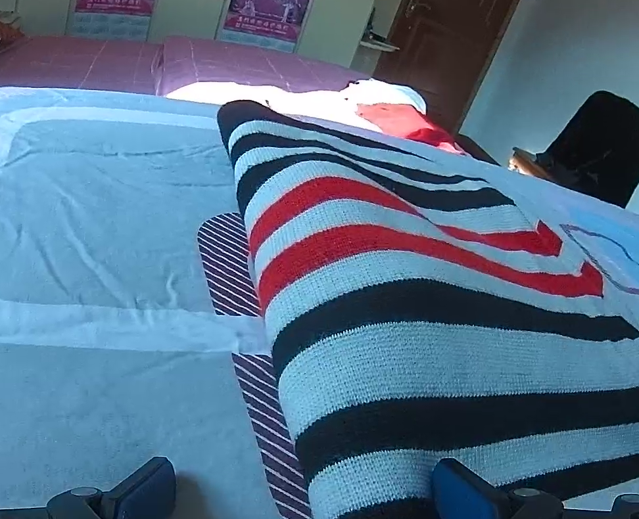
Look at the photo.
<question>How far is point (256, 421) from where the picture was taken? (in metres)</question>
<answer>0.170 metres</answer>
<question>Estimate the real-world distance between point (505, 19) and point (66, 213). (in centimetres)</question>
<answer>368.8 centimetres</answer>
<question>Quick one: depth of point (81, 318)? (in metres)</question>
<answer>0.182 metres</answer>
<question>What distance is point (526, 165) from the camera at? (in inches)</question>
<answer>94.3 inches</answer>
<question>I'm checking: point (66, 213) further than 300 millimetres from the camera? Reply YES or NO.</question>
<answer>NO</answer>
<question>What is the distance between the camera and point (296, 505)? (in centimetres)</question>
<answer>14.7 centimetres</answer>
